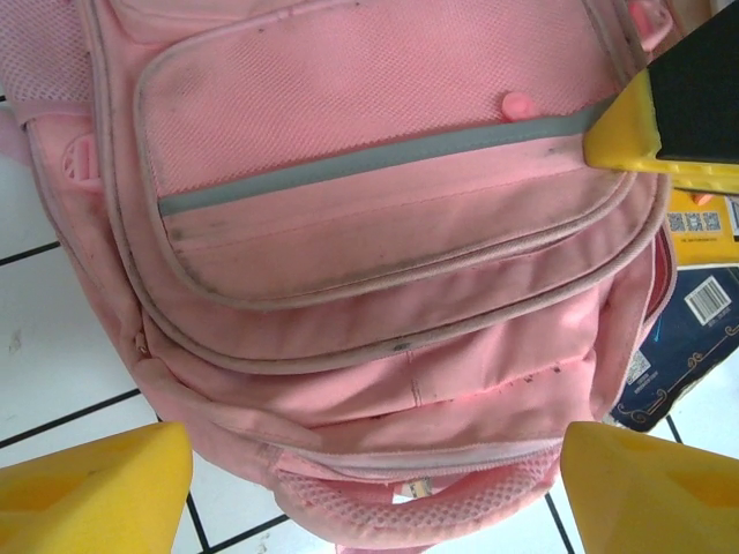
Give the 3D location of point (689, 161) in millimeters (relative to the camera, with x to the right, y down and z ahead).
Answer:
(111, -41, 155)

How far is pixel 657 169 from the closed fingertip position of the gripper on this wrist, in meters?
0.153

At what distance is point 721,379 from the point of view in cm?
31.1

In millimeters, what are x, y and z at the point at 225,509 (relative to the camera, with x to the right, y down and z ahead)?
(-82, 133, 261)

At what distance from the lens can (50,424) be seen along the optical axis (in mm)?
257

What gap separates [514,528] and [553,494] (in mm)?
33

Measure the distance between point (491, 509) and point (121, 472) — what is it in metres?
0.133

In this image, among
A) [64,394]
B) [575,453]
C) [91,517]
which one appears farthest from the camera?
[64,394]

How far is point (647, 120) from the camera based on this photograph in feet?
0.533

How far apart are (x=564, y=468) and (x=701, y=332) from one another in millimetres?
277

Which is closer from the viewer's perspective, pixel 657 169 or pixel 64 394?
pixel 657 169

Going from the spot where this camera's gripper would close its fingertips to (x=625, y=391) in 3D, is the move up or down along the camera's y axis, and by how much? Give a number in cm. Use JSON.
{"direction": "down", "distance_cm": 3.7}

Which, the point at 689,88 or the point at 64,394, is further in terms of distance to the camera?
the point at 64,394

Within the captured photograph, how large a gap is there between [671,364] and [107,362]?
1.155 feet

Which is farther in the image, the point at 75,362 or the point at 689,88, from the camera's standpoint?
the point at 75,362

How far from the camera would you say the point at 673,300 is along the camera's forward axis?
304 mm

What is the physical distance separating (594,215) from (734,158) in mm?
45

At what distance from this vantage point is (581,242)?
0.174 m

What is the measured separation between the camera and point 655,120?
0.160 metres

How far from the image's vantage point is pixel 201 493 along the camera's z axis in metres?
0.261

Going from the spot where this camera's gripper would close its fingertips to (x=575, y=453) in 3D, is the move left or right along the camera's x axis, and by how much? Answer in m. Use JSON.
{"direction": "right", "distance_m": 0.040}

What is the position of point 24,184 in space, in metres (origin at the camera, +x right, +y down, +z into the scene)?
(-0.208, -0.058, 0.275)

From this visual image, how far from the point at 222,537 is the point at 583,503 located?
23.7 cm

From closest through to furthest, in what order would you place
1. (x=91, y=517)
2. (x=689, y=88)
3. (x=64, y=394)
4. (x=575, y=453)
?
(x=91, y=517) < (x=575, y=453) < (x=689, y=88) < (x=64, y=394)

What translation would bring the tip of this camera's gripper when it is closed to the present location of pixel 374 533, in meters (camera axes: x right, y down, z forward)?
(0.001, 0.052, 0.061)

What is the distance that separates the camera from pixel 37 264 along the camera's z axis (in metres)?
0.269

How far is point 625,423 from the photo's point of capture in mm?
281
